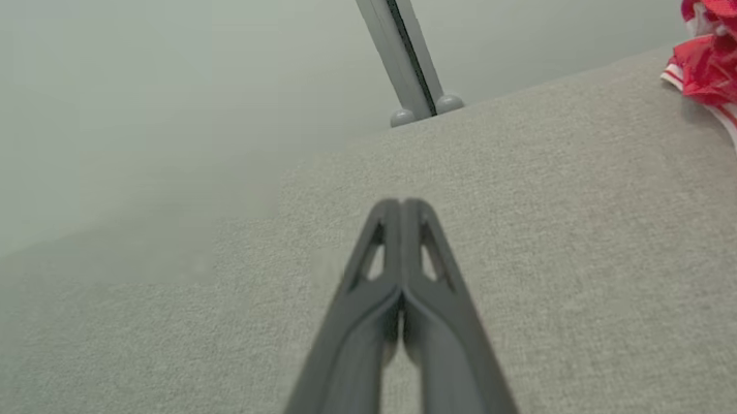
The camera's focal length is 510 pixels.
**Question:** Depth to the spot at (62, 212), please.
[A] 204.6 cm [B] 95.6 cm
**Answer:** [B] 95.6 cm

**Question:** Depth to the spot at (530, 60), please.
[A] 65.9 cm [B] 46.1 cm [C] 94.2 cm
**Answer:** [A] 65.9 cm

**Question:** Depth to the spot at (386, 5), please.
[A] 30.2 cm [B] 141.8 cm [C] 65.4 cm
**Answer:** [C] 65.4 cm

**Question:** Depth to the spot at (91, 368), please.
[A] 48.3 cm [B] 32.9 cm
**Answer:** [B] 32.9 cm

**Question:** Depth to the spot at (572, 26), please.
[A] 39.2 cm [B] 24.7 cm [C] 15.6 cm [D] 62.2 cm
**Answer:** [D] 62.2 cm

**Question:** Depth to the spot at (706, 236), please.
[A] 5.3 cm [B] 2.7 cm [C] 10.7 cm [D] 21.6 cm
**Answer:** [D] 21.6 cm

